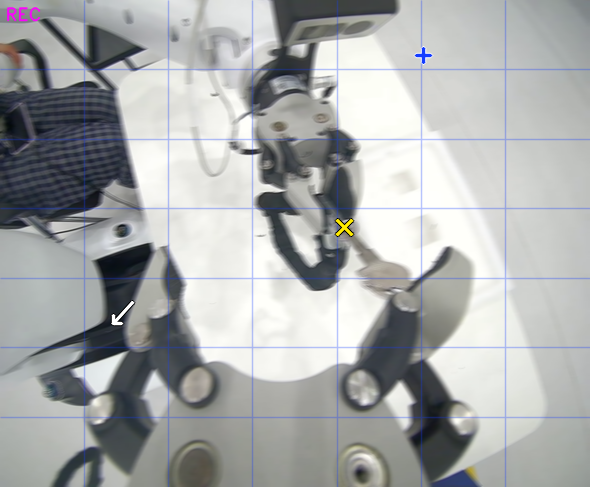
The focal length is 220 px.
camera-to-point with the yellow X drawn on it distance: 16 cm
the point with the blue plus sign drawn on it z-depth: 116 cm
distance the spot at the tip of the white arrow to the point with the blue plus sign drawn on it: 190 cm
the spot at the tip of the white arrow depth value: 66 cm
